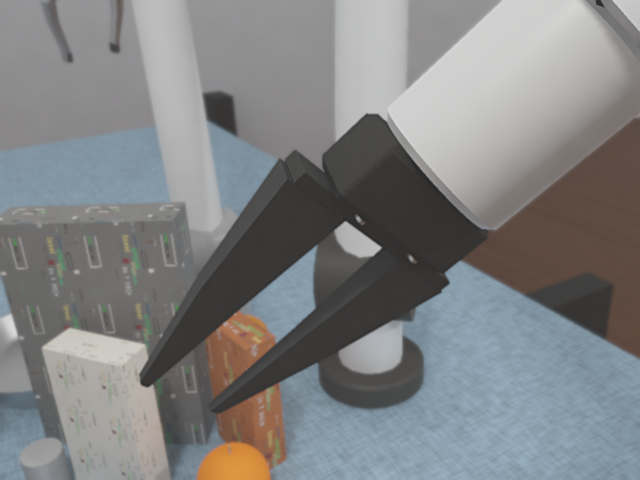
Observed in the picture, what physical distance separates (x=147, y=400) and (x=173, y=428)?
0.12 m

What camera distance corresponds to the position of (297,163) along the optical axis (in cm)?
23.0

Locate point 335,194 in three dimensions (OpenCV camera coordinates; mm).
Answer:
(6, -16, 232)

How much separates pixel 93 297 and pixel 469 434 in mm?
449

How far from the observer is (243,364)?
2.154 ft

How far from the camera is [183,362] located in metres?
0.71

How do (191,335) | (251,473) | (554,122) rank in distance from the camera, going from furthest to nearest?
1. (251,473)
2. (191,335)
3. (554,122)

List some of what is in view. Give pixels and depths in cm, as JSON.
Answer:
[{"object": "box", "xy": [257, 411], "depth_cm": 67.8}]

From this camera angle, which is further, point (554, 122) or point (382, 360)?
point (382, 360)

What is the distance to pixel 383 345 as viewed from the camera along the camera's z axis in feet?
2.62

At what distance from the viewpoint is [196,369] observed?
72.0cm

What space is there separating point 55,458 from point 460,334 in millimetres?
557

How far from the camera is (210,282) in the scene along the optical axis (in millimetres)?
250

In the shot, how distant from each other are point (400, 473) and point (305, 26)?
3.46 meters

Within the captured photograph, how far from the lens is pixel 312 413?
80.1 cm

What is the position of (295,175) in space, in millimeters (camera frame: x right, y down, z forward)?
(-9, -23, 227)

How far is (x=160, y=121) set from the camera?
2.917 ft

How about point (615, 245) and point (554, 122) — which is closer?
point (554, 122)
